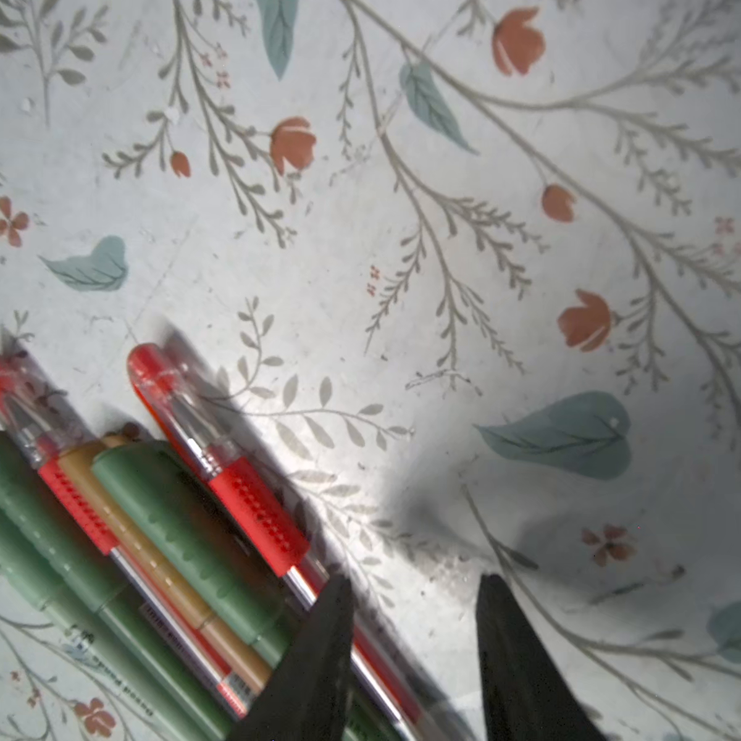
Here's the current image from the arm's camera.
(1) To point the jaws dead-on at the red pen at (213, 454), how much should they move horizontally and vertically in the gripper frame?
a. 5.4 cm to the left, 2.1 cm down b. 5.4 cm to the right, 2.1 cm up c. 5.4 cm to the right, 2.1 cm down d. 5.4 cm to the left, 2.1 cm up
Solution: d.
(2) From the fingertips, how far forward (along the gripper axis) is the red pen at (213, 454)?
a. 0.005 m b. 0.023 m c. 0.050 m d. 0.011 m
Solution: b.
